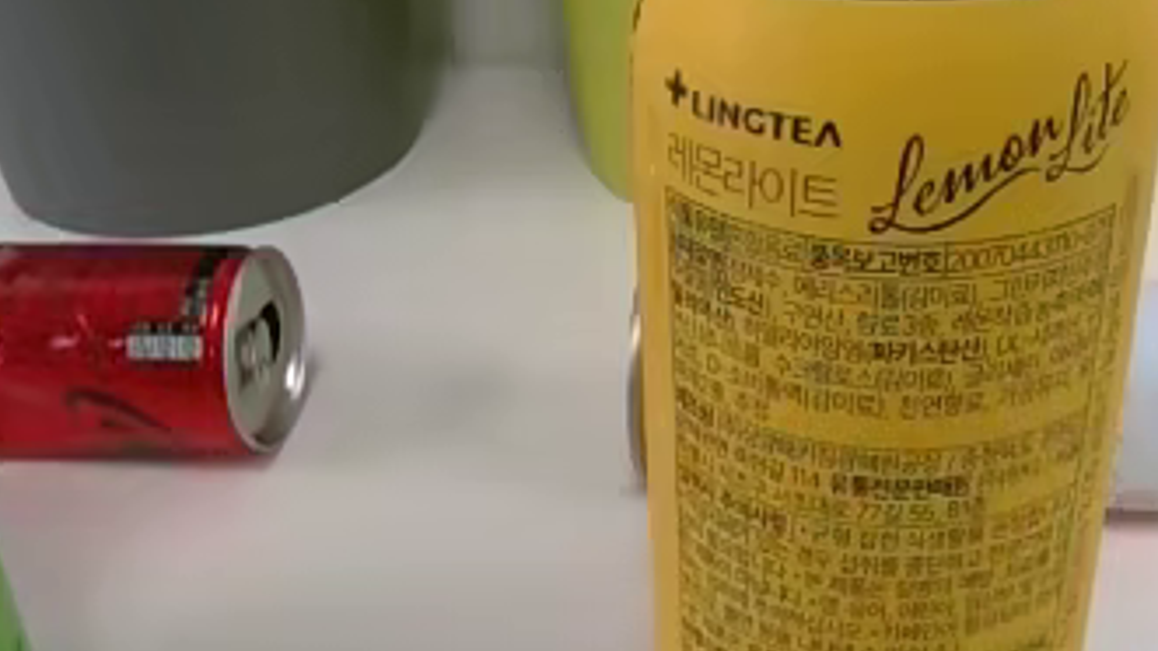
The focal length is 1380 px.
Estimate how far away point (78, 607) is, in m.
0.31
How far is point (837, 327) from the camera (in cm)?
14.9
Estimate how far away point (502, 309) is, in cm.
42.1
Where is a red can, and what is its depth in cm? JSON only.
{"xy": [8, 351], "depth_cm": 34.0}
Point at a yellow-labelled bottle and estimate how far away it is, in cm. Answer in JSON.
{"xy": [897, 117], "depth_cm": 13.6}
